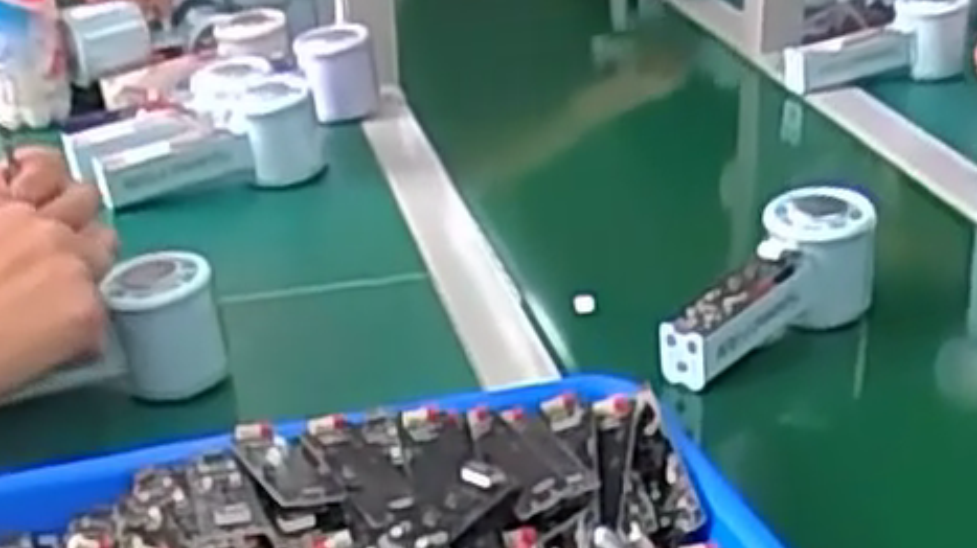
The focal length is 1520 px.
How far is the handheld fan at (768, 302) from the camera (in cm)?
78.4
